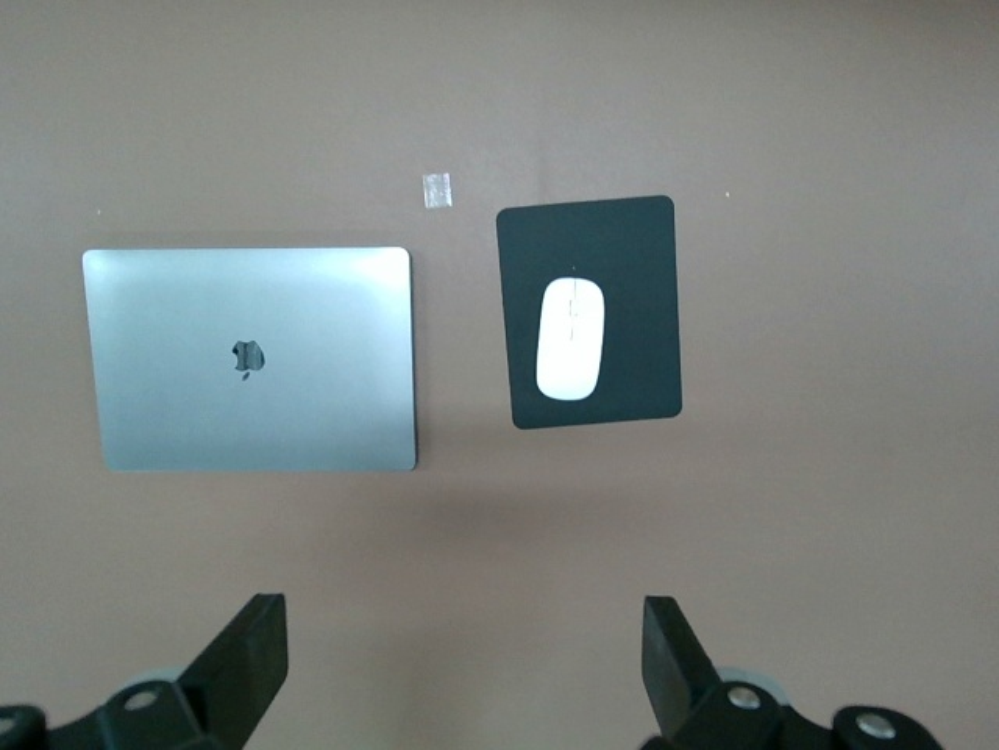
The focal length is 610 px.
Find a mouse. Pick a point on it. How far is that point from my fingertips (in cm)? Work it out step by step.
Where the fingertips would meet: pixel (466, 610), depth ≈ 16.4 cm
Mouse: pixel (570, 327), depth ≈ 57.1 cm
Ahead = object depth - fingertip depth = 57.1 - 16.4 = 40.7 cm
Right of the fingertips ≈ 7.3 cm
Down from the fingertips ≈ -11.3 cm
Distance = √(ahead² + right² + down²) = √(40.7² + 7.3² + (-11.3)²) = 42.9 cm
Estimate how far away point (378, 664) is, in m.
0.626
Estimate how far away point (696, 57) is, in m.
0.533
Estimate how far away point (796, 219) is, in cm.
55.4
